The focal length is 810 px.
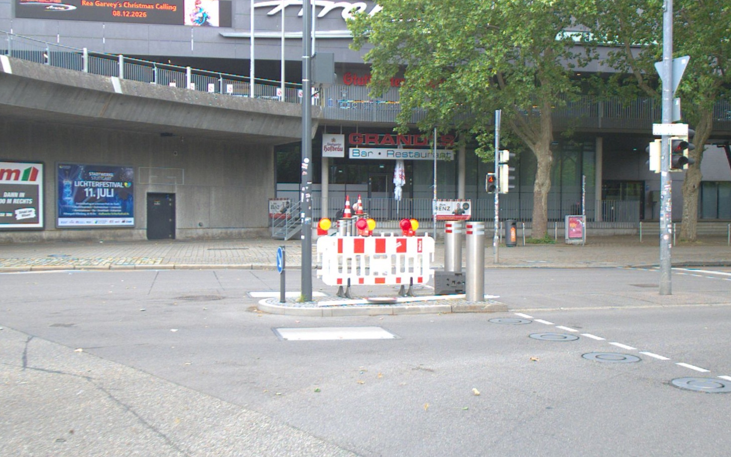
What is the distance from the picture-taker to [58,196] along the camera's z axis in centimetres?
3469

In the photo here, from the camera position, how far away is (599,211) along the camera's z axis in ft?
149

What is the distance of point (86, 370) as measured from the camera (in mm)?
8093

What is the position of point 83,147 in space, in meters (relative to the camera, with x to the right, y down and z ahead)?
(-12.40, -3.39, 35.56)

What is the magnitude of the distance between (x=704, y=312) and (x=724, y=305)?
4.11 ft

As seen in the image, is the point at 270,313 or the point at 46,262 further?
the point at 46,262

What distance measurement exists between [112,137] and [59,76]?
7340 mm

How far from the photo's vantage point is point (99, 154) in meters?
36.1

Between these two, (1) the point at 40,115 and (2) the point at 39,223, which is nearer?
(1) the point at 40,115

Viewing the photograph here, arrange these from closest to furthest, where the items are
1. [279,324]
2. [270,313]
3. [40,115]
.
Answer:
[279,324] < [270,313] < [40,115]

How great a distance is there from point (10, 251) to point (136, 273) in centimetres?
951

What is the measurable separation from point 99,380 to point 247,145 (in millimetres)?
35001

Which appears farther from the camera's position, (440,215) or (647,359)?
(440,215)

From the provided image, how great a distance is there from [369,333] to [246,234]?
31459 millimetres

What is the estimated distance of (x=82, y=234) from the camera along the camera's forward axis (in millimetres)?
35595

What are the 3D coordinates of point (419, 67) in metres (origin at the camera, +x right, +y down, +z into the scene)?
(2.40, -6.86, 36.19)

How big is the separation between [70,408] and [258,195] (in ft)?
119

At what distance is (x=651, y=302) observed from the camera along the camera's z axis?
14552 mm

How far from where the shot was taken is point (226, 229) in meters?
41.1

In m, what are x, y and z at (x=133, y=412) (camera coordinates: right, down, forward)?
(-1.86, 1.40, 6.49)

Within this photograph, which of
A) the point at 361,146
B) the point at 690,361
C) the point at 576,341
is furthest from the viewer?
the point at 361,146

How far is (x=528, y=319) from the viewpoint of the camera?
1240 cm

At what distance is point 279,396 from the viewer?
23.6 feet
